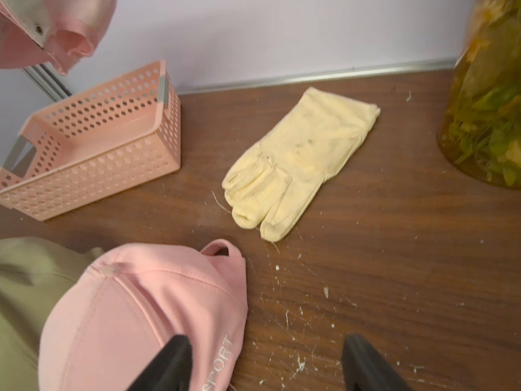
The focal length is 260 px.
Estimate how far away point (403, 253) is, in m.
0.265
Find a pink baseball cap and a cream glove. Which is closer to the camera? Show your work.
Pink baseball cap: pixel (149, 293), depth ≈ 21.3 cm
Cream glove: pixel (271, 183), depth ≈ 34.8 cm
Compare the depths: 21.3 < 34.8
Closer to the camera: pink baseball cap
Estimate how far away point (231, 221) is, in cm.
34.4
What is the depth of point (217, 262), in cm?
28.9
